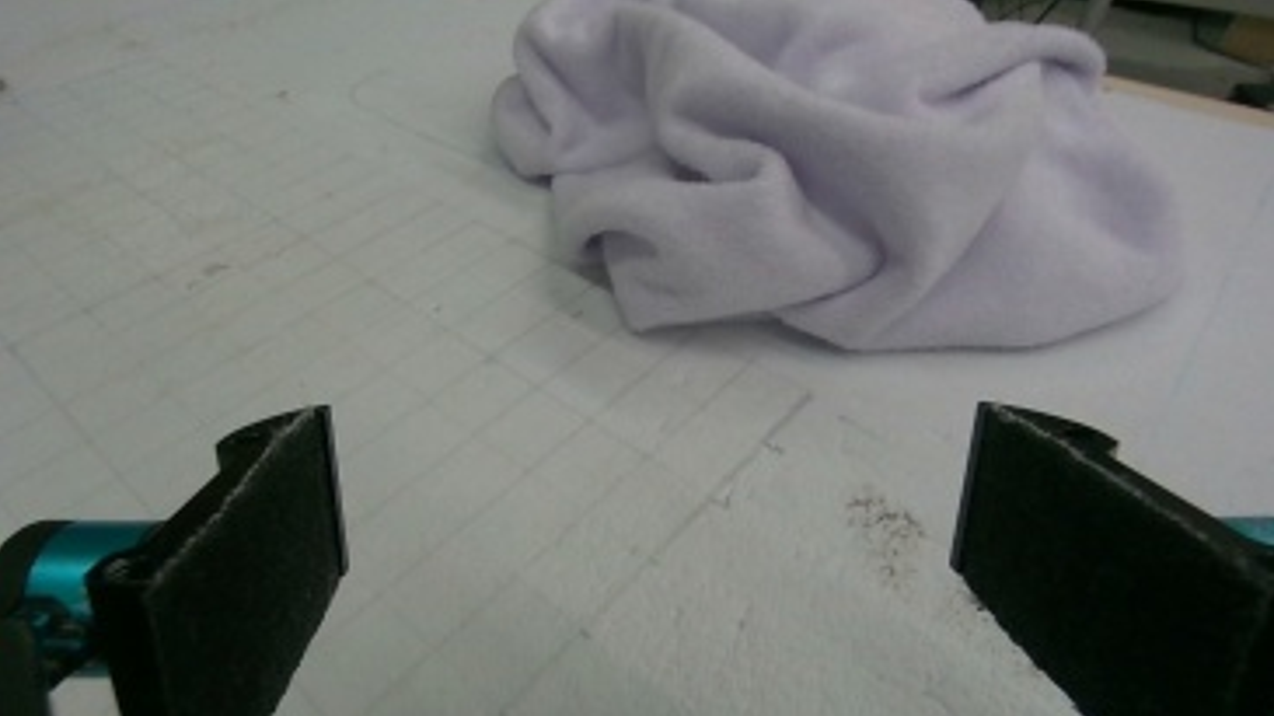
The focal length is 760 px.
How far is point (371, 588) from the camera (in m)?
0.170
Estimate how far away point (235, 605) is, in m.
0.073
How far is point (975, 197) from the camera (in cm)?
19.5
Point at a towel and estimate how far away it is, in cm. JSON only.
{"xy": [842, 162], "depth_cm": 19.7}
